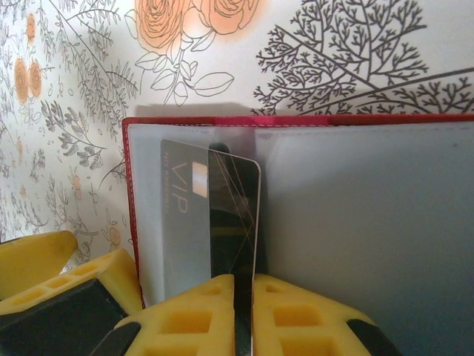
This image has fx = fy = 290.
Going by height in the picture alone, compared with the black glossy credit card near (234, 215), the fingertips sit lower.
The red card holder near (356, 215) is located 4.3 centimeters from the end effector's fingertips.
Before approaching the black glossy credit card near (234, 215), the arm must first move 0.3 centimeters left and 2.0 centimeters up.
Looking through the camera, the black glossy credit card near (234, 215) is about 9.6 centimeters away.
